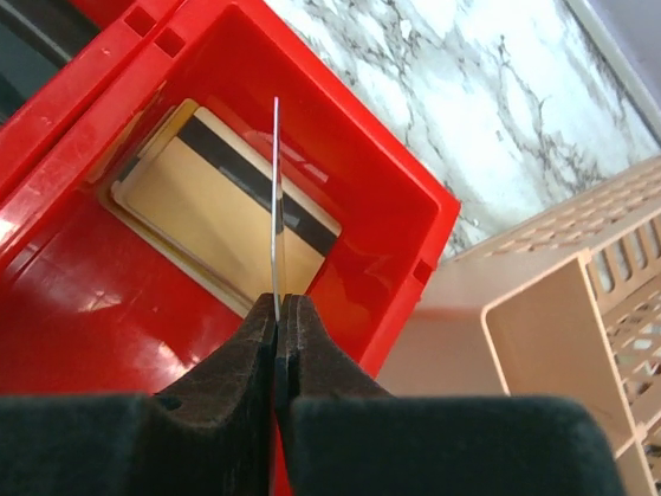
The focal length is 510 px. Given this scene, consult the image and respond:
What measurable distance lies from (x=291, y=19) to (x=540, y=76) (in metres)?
0.19

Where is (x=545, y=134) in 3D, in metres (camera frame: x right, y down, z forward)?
(0.147, -0.078, 0.355)

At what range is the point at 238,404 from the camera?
7.2cm

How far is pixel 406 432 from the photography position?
0.107 feet

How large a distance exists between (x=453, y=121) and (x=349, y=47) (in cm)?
7.9

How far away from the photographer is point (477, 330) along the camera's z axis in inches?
7.38

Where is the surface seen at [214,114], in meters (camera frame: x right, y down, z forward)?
(-0.050, -0.057, 0.215)

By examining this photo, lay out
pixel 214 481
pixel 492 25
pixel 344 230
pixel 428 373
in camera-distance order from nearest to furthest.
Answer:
pixel 214 481 < pixel 428 373 < pixel 344 230 < pixel 492 25

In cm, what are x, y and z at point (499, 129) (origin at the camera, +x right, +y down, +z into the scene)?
(10.8, -7.6, 33.1)

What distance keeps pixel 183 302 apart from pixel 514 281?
0.443 feet

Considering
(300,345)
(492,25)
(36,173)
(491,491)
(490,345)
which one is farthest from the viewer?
(492,25)

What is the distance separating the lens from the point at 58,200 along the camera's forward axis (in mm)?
126

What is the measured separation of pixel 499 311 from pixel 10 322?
0.21m

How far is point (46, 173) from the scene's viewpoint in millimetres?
124

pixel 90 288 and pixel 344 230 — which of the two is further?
pixel 344 230

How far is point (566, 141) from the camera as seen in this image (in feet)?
1.20

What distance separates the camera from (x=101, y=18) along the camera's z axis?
19.8 centimetres

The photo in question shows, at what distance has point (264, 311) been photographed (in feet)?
0.41

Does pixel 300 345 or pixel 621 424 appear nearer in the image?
pixel 300 345

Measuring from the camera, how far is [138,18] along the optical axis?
14.3 centimetres

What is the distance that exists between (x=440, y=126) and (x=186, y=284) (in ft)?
0.58

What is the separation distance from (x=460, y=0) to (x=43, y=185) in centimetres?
29.1

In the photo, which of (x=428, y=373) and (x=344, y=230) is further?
(x=344, y=230)
